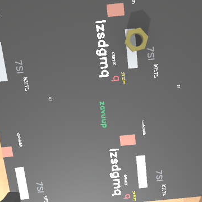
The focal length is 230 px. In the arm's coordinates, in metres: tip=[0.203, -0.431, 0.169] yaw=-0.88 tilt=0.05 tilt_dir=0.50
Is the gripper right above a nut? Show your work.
Nut: at (141, 34)
Spot straight below the gripper: (113, 104)
Offset right in the picture ≈ 0.043 m
Offset up in the picture ≈ 0.112 m
Picture right, in the arm's axes = (cos(yaw), sin(yaw)) = (cos(-0.88), sin(-0.88)) = (0.637, -0.771)
Picture up, in the arm's axes = (-sin(yaw), cos(yaw)) = (0.771, 0.637)
Move = offset right × picture right + offset up × picture up = 0.043 × (0.637, -0.771) + 0.112 × (0.771, 0.637) = (0.114, 0.038) m
Goal = tip + move = (0.203, -0.431) + (0.114, 0.038) = (0.317, -0.393) m
Distance to move = √(0.114² + 0.038²) = 0.120 m
Lined up (within 0.02 m)? 0.120 ≥ 0.02, so no
